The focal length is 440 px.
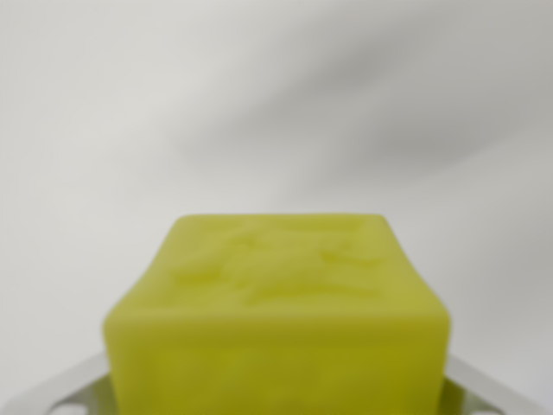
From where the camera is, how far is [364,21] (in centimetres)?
24.0

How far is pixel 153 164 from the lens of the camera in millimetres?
262

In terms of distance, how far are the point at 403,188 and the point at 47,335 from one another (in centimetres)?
25.1

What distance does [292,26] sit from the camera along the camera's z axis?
24.1 centimetres

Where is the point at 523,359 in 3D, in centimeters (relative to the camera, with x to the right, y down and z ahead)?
(16.2, 10.2, 29.8)

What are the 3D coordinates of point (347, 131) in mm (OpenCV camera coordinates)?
(38, -45, 256)

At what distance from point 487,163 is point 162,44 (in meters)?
0.199

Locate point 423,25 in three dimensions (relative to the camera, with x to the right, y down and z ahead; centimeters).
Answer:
(7.7, -10.0, 24.0)

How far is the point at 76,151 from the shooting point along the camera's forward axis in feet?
0.852

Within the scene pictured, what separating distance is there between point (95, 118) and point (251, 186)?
97 millimetres

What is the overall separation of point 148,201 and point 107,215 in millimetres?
27

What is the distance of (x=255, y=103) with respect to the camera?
0.252 m

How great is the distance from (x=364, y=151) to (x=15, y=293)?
0.239 m

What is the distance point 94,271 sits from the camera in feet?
0.921

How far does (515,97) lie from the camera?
250mm

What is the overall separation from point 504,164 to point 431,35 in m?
0.087

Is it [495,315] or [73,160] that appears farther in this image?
[495,315]

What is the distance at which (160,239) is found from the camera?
0.903ft

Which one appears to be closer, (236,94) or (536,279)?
(236,94)

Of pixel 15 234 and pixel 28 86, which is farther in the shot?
pixel 15 234

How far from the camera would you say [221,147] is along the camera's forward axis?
0.259m
